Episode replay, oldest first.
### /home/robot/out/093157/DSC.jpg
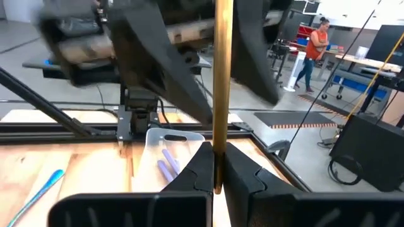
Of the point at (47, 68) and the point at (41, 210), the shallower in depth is the point at (41, 210).
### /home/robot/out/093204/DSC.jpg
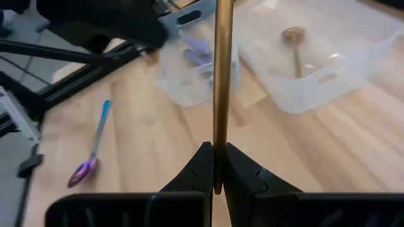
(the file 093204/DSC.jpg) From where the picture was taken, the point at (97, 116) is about 45.0 cm away.
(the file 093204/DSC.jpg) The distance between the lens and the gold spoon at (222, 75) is 8.6 cm.
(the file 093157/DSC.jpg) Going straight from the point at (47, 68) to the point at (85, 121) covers 39.1 cm.
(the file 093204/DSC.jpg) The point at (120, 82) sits 49.2 cm from the camera.
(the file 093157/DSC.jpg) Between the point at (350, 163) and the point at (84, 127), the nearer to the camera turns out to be the point at (84, 127).
